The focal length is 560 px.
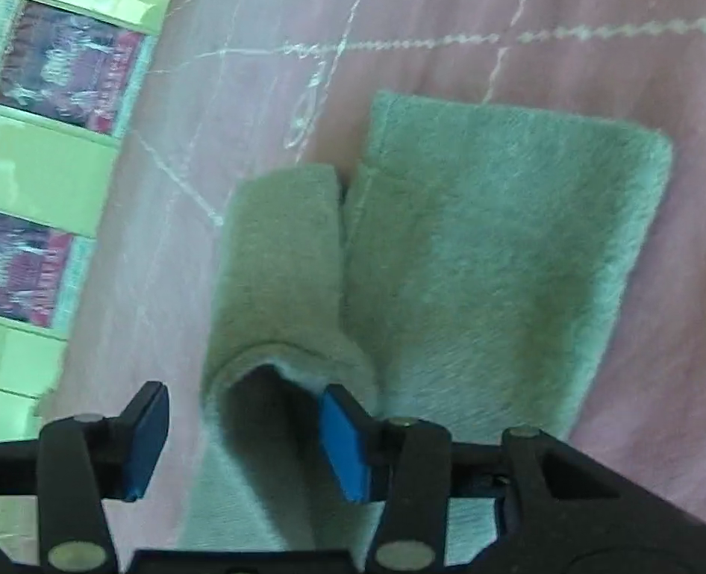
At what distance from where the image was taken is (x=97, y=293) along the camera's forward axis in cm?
94.7

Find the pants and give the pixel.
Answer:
[481, 237]

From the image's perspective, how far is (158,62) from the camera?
3.359ft

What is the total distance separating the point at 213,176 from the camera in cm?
43.4

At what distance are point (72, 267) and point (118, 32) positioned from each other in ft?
2.828

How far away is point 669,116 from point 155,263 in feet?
1.722

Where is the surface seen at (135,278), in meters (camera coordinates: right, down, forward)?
(-0.261, -0.010, 0.642)

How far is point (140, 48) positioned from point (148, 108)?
967 mm

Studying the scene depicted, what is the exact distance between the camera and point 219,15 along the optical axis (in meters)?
0.575

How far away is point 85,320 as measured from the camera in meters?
1.018

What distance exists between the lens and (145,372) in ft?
1.610

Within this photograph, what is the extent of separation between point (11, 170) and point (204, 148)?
61.68 inches

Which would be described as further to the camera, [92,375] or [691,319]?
[92,375]

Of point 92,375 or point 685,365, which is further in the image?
point 92,375

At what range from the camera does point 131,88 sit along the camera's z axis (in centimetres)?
174.2

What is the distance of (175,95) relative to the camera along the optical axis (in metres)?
0.715

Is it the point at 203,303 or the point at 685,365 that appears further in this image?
the point at 203,303

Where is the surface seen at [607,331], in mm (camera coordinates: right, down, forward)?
(59, 10, 120)
